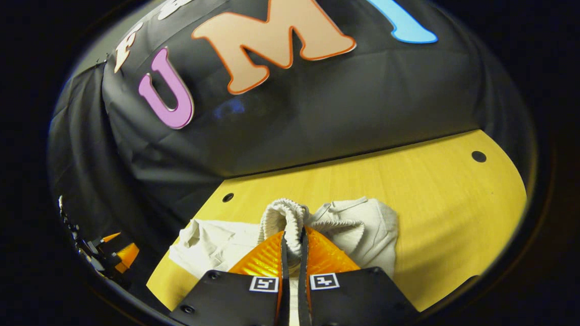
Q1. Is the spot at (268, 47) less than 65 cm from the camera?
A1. Yep

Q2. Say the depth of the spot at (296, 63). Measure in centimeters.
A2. 33.2 cm from the camera.

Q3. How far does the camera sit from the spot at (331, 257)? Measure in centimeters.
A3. I'd estimate 8.5 cm.

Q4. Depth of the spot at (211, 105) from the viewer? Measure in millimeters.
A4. I'd estimate 405 mm.

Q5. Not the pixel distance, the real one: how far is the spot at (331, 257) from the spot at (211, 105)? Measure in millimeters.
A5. Roughly 482 mm.

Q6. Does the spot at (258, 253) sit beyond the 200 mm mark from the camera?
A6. Nope

